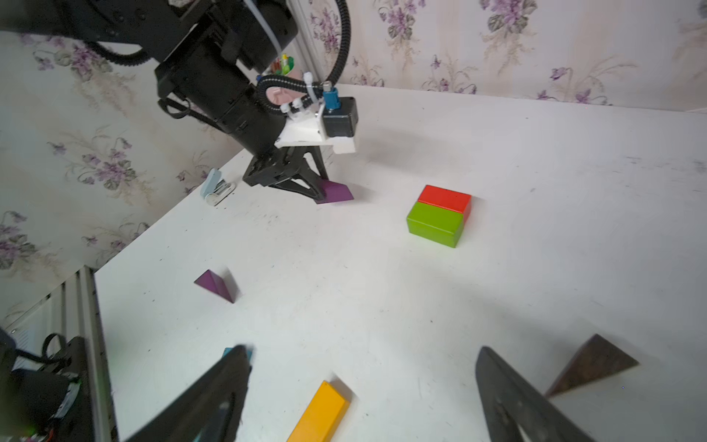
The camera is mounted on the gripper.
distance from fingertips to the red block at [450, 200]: 0.249 metres
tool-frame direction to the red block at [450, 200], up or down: down
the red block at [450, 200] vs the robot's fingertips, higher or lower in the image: higher
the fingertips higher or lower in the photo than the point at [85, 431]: higher
